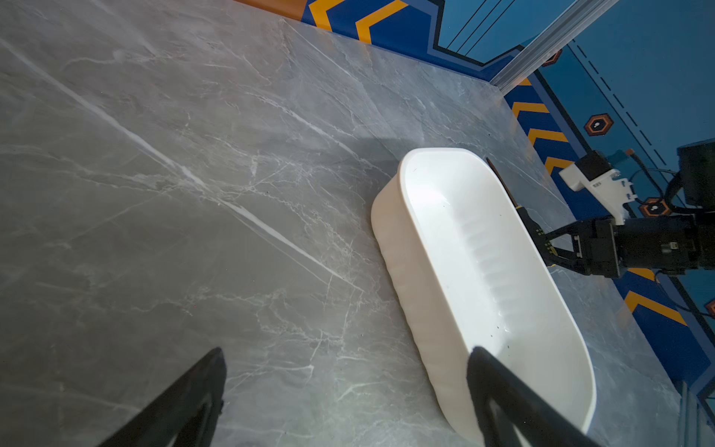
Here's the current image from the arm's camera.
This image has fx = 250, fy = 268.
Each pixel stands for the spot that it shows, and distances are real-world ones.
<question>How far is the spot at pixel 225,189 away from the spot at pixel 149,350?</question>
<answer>Looks like 10.8 cm.</answer>
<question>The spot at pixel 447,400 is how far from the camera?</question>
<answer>It's 19.7 cm away.</answer>
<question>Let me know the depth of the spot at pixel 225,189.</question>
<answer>Looks like 19.8 cm.</answer>
